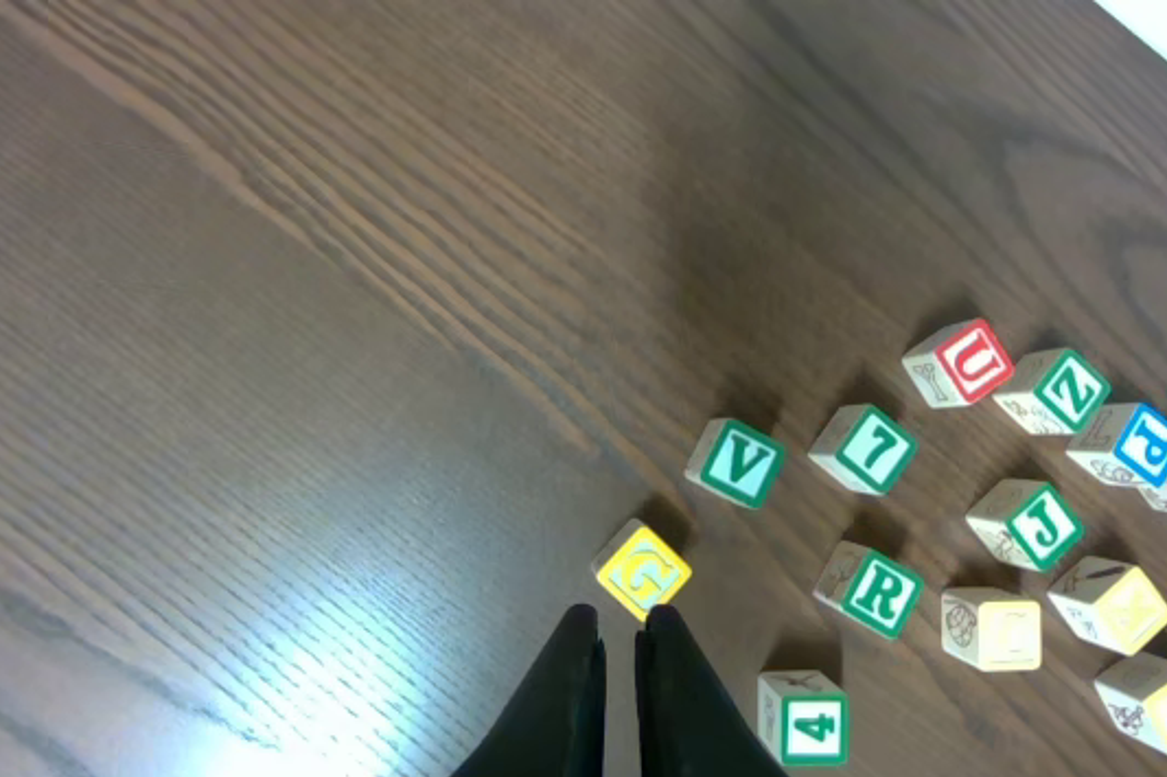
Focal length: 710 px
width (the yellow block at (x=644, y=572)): 0.030 m
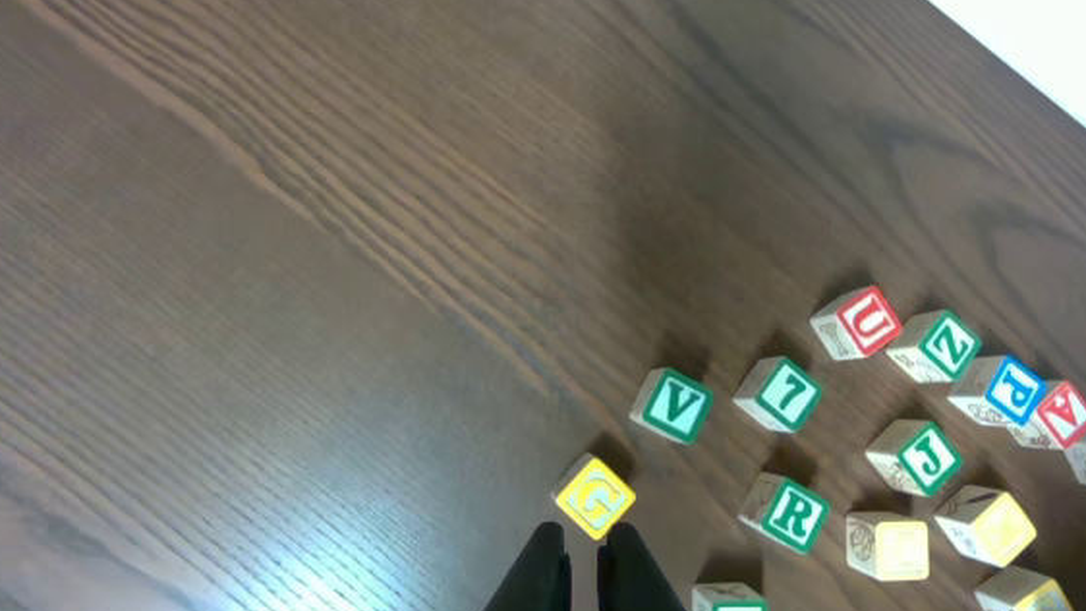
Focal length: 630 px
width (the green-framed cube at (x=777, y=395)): 0.038 m
